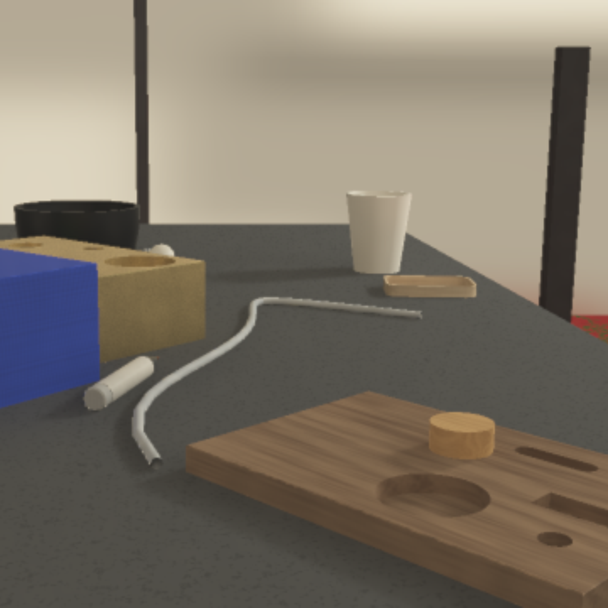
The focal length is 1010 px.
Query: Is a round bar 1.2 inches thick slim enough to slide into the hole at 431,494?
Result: yes
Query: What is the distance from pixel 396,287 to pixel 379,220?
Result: roughly 4.8 inches
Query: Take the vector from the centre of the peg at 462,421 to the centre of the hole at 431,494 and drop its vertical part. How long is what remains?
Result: roughly 2.4 inches
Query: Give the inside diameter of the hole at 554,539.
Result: roughly 0.5 inches
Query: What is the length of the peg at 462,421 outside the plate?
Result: roughly 0.5 inches
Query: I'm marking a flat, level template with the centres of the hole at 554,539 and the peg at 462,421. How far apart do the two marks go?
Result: roughly 4.0 inches
